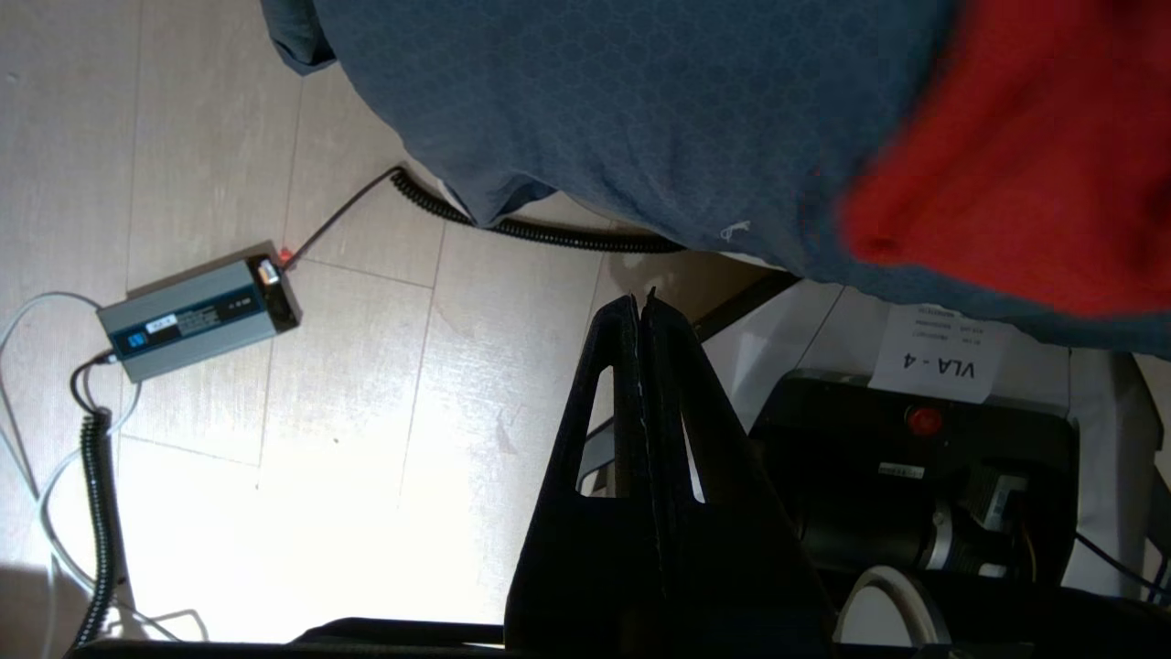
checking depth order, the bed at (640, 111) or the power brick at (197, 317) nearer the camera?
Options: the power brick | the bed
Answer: the bed
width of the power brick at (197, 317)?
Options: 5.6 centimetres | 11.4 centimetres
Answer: 11.4 centimetres
